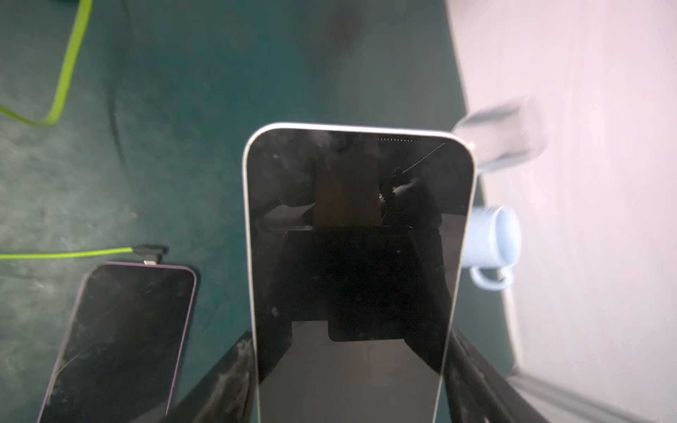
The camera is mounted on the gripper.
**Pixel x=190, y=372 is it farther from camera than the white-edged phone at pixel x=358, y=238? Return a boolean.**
true

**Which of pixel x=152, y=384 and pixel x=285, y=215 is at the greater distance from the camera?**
pixel x=152, y=384

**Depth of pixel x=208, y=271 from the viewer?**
approximately 23.3 cm

